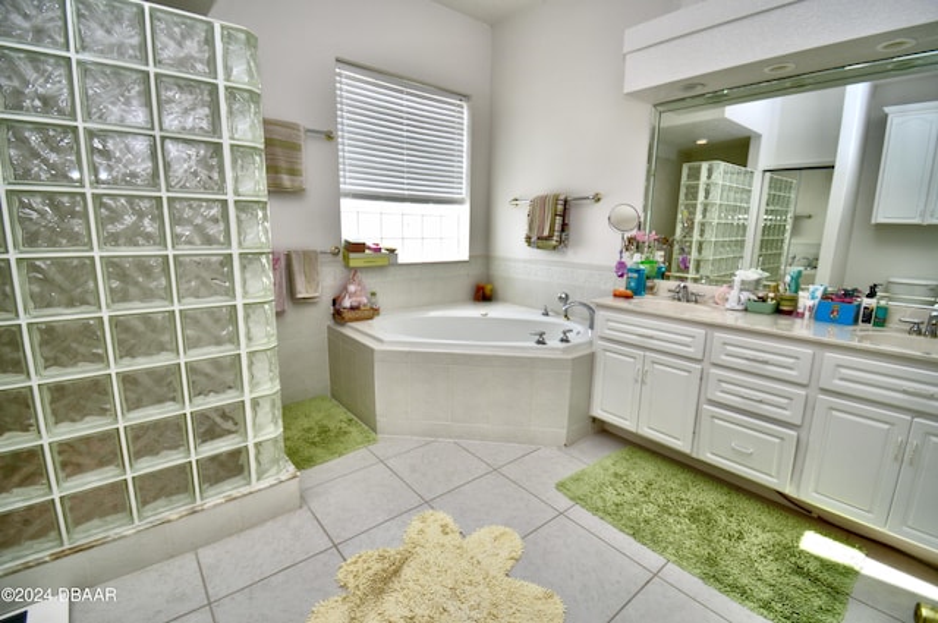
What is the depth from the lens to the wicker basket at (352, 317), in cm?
293.9
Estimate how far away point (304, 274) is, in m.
2.794
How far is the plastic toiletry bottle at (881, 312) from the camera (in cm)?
188.4
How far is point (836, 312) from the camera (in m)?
1.941
